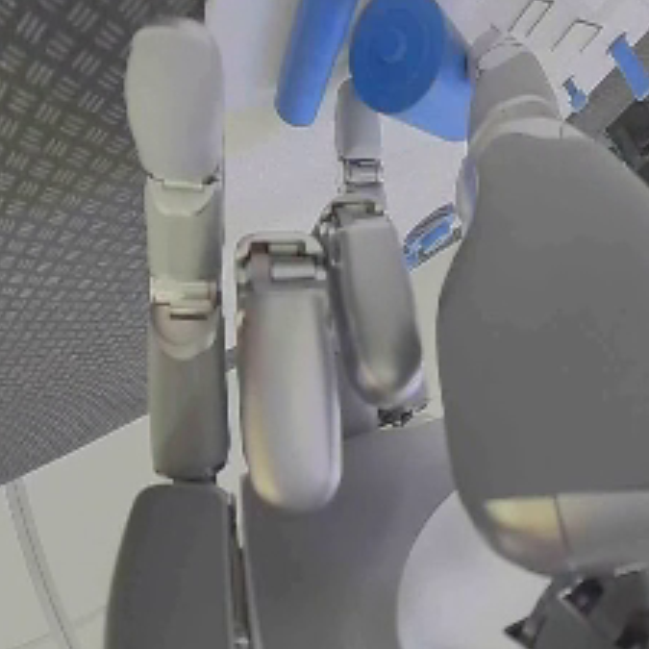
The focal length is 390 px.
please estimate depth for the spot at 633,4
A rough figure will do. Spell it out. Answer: seventeen centimetres
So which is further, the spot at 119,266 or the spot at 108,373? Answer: the spot at 108,373
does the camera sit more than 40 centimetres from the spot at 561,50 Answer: no
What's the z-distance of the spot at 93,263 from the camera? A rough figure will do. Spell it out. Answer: seventeen centimetres
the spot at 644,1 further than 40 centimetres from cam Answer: no
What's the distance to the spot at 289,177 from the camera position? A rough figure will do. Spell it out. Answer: seventeen centimetres
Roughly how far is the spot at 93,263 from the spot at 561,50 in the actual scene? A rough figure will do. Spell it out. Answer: twenty-eight centimetres
